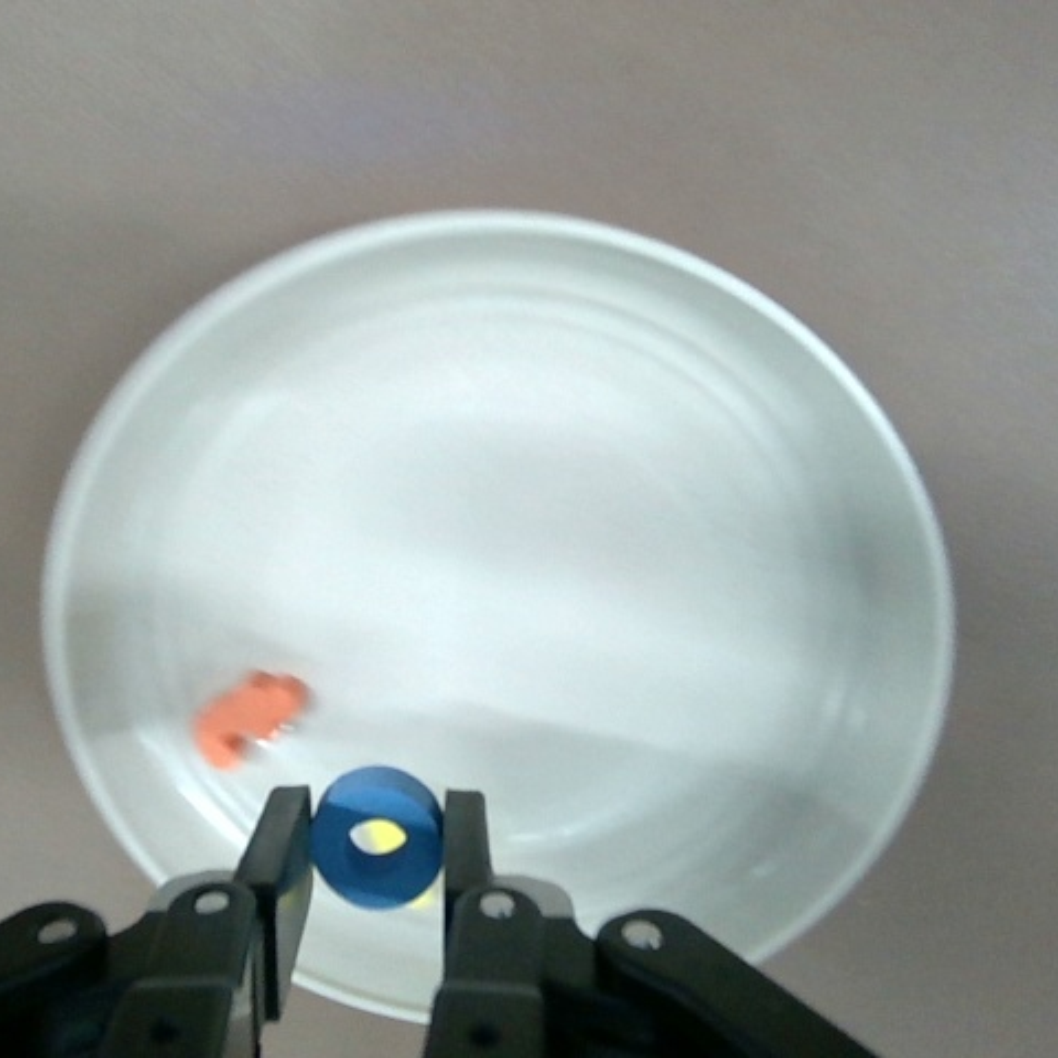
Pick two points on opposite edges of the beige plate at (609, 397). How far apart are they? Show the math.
Physical size: about 19.3 cm
Opposite edges: (59, 508), (952, 629)
Size in pixels = sqrt((952 - 59)^2 + (629 - 508)^2) = 901 px
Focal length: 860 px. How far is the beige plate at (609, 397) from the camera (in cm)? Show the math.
Distance = focal length * physical size / size in pixels = 860 * 19.3 / 901 = 18.4 cm
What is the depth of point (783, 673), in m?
0.203
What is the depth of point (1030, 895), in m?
0.228
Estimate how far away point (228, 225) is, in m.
0.189
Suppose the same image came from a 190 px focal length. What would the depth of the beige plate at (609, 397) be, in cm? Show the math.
Distance = focal length * physical size / size in pixels = 190 * 19.3 / 901 = 4.1 cm
